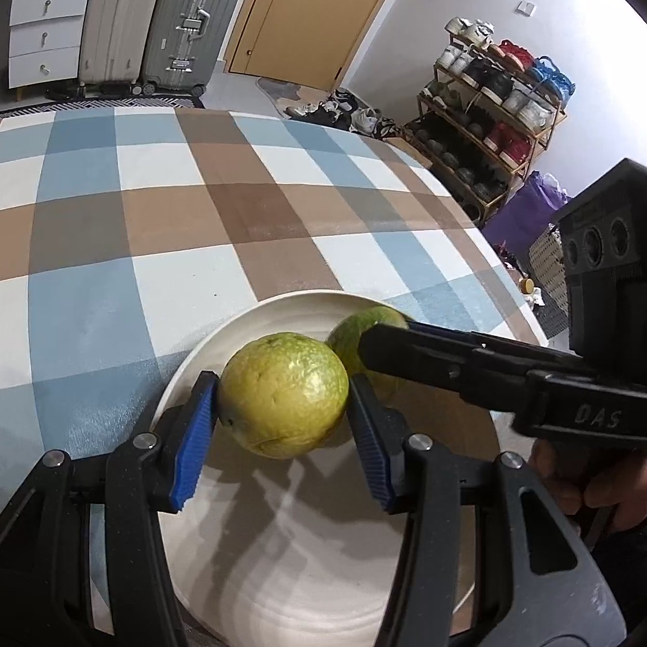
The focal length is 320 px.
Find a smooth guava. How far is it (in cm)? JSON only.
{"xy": [284, 394], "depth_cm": 10.9}
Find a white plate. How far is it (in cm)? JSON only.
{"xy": [300, 557], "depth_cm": 12.6}
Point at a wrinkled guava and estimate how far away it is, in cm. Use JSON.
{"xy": [353, 335], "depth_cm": 15.6}
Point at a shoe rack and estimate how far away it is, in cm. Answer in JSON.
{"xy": [496, 110], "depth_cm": 119.7}
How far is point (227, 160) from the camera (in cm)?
29.2
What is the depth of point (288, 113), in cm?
172.1
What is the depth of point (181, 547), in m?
0.11
